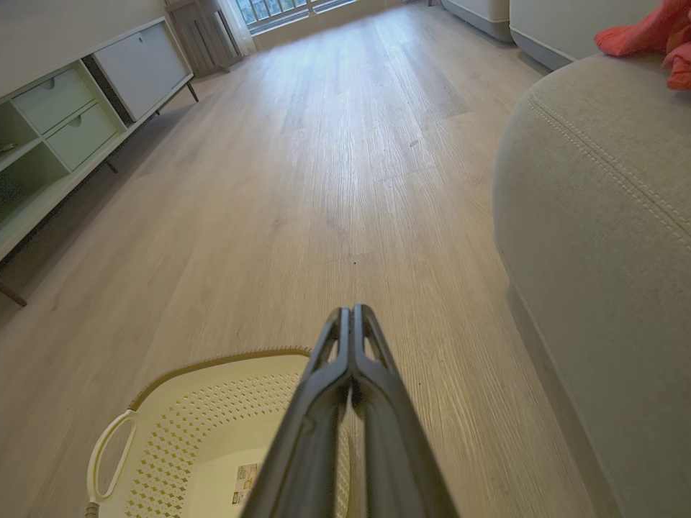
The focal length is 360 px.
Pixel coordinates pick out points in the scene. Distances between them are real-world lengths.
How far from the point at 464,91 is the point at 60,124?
154.7 cm

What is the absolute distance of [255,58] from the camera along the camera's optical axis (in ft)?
10.25

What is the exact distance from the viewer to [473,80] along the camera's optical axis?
1.37 metres

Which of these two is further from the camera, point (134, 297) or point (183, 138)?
point (183, 138)

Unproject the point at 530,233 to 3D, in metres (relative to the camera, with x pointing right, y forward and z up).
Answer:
(0.204, 0.388, 0.028)

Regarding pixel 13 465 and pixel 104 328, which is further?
pixel 104 328

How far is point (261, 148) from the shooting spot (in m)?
1.51

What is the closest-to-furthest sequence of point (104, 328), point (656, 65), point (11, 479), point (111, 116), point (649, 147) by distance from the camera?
point (649, 147)
point (656, 65)
point (11, 479)
point (104, 328)
point (111, 116)

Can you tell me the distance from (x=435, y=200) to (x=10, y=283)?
1.53m

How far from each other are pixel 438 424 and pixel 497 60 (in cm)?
150.9

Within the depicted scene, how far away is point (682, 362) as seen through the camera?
196 mm

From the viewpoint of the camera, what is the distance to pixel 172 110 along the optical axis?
8.459 ft

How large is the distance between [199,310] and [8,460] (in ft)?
1.54

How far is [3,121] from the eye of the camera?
1196 mm

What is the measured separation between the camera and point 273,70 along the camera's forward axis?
255.6 cm

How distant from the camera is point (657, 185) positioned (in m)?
0.23

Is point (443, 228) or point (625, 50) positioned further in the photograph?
point (443, 228)

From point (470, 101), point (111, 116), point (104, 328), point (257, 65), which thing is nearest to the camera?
point (104, 328)

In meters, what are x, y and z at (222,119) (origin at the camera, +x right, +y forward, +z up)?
(-0.695, 2.006, 0.785)

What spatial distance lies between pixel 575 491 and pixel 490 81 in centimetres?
133.6

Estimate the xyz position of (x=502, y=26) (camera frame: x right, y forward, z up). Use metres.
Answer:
(0.663, 1.466, 0.980)

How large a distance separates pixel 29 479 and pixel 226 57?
337.6cm

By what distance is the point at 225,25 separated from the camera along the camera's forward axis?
10.198 feet
